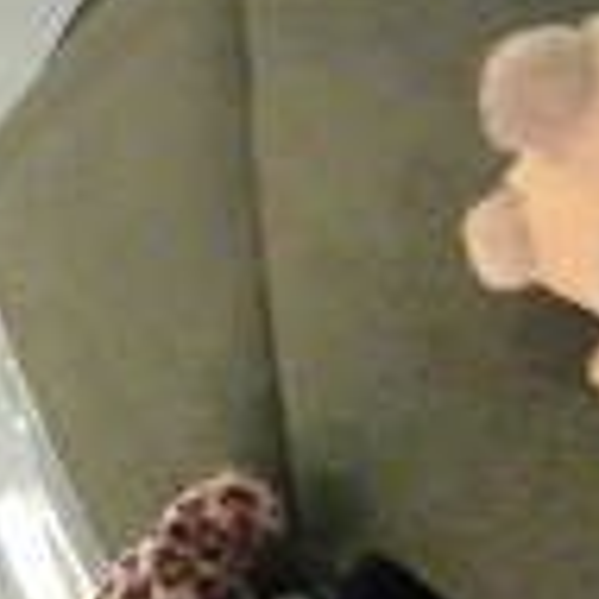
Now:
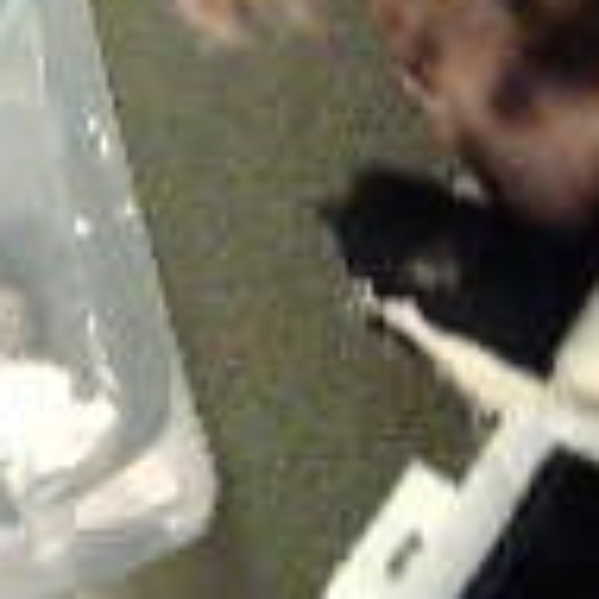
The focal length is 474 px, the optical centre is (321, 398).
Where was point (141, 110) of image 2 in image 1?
[94, 496]
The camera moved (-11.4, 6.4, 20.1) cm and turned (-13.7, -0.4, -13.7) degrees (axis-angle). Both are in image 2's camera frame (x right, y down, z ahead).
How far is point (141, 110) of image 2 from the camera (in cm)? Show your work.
Match in image 1: (94, 496)
Lens distortion: too large to triangulate
Depth by eye: about 16.7 cm
